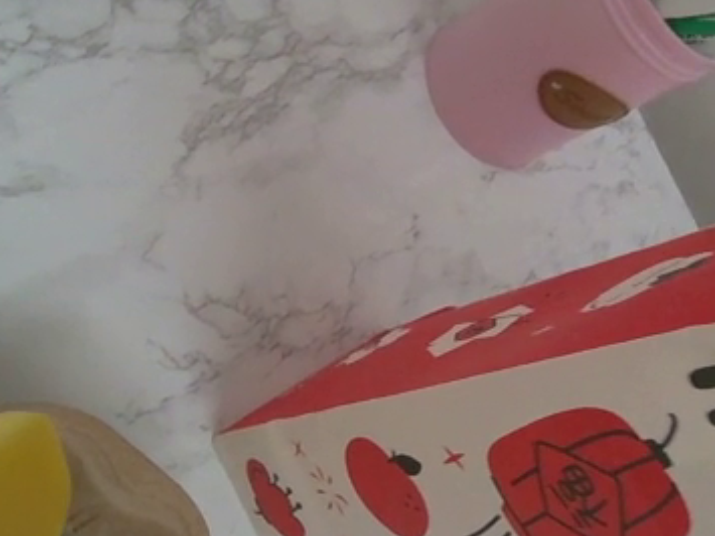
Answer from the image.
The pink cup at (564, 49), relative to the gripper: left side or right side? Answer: Right.
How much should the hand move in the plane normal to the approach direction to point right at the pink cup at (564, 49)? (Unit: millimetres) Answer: It's 62 mm right and 56 mm down in the gripper's frame.
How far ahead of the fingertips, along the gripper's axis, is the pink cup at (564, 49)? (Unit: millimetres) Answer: Something like 338 mm.
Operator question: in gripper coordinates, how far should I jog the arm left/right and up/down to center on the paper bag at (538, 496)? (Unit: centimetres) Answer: Go 2.5 cm right and 9.5 cm down.
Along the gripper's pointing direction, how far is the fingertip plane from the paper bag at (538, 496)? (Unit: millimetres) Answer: It's 78 mm.
